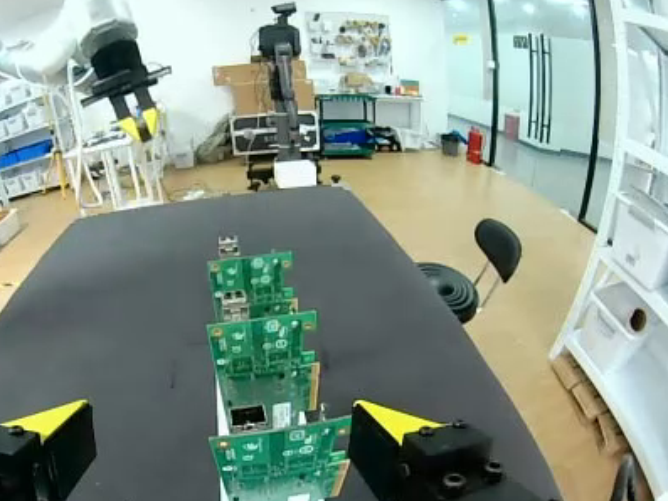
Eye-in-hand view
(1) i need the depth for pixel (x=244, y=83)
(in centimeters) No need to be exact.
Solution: Approx. 340cm
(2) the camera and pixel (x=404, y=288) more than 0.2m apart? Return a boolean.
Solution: True
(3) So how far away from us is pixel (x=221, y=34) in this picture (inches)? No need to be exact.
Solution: Approx. 134in
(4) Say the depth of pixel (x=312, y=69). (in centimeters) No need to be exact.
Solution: Approx. 389cm
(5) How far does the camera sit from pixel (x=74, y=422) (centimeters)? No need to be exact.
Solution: Approx. 7cm
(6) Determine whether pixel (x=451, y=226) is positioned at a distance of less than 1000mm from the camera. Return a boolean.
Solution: False
